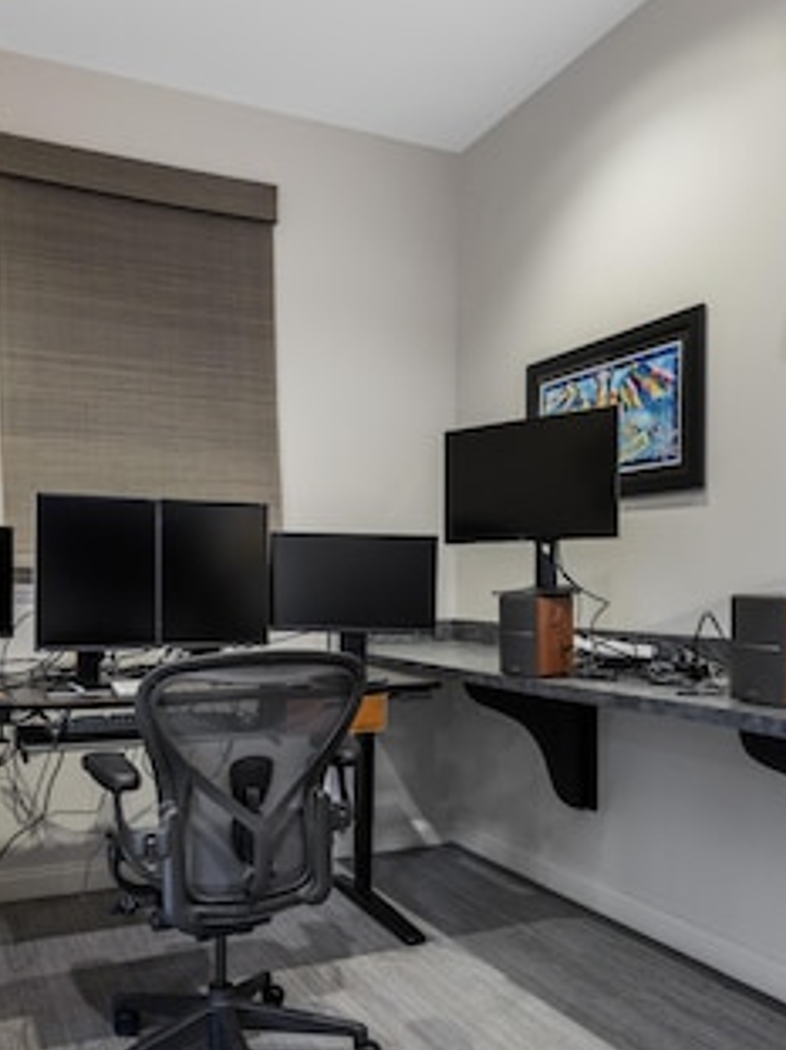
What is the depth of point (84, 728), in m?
2.267
